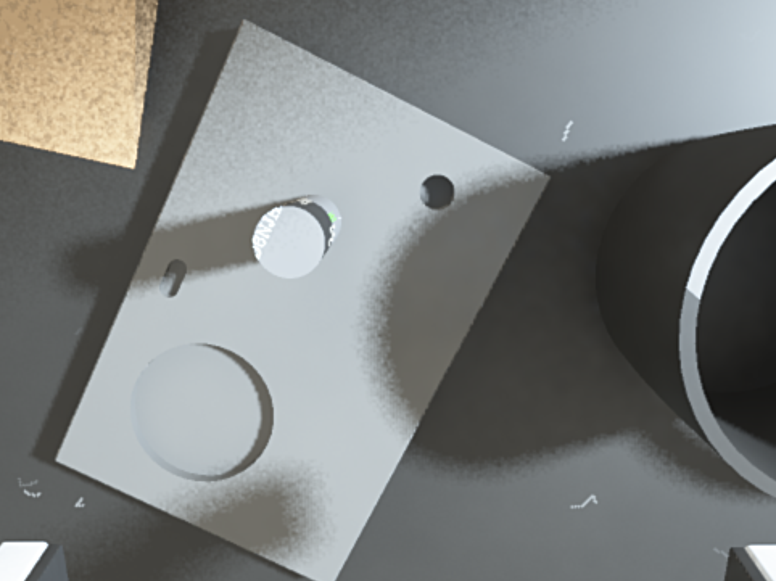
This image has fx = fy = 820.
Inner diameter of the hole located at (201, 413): 3.7 centimetres
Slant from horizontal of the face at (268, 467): 0 deg
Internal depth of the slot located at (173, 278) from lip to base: 0.3 centimetres
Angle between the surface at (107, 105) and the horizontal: 24 deg
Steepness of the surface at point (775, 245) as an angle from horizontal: 0 deg
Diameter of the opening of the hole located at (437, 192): 0.8 centimetres
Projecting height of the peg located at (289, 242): 4.7 centimetres
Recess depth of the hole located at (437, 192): 0.7 centimetres
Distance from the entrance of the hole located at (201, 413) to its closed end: 0.4 centimetres
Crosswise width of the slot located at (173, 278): 0.5 centimetres
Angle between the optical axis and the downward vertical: 9 deg
